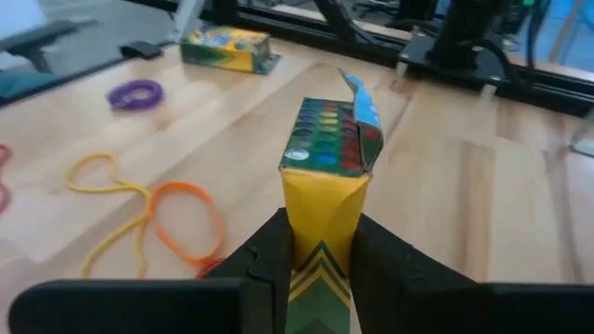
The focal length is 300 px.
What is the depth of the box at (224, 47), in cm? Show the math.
Physical size ≈ 12.9 cm
Endpoints: (182, 40), (279, 56)
Size in pixels = √((279 - 182)² + (56 - 40)²) = 98 px
Depth = focal length · physical size / size in pixels = 300 · 12.9 / 98 = 39.5 cm
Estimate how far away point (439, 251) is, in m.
0.195
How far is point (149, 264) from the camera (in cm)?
17.5
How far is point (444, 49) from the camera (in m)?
0.383
